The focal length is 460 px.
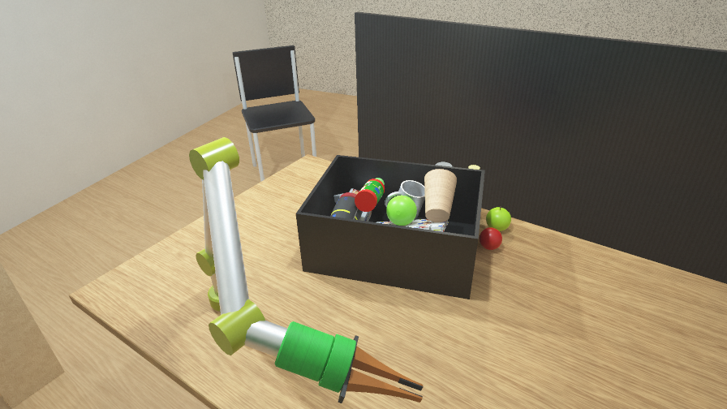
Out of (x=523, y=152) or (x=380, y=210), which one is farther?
(x=523, y=152)

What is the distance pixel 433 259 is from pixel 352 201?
0.25 metres

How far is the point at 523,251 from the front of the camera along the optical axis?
3.802ft

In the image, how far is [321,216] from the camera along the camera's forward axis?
1.01 m

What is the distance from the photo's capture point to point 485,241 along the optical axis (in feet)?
3.73

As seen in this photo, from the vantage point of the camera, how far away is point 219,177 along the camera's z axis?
74.2cm

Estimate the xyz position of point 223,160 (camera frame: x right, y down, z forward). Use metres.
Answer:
(-0.234, -0.074, 0.761)

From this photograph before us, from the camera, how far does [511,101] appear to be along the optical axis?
1476 millimetres

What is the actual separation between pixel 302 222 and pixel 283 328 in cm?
38.8

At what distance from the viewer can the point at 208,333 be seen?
0.95m

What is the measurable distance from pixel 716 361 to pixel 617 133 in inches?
27.43

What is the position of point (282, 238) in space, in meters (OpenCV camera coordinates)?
(-0.217, 0.093, 1.224)

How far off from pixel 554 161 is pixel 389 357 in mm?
936

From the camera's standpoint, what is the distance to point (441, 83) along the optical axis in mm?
1586

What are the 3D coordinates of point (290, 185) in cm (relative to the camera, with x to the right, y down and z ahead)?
(-23.6, -6.1, 146.4)

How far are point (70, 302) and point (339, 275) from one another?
187.8cm

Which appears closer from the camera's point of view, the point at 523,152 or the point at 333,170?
the point at 333,170

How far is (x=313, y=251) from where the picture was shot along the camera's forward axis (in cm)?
106.7

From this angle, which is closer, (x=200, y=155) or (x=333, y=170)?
(x=200, y=155)

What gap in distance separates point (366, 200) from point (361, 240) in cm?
11.3

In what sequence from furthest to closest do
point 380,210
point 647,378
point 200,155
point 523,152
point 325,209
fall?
point 523,152
point 380,210
point 325,209
point 647,378
point 200,155

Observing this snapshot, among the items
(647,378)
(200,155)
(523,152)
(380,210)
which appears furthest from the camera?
(523,152)

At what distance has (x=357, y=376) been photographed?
652 mm
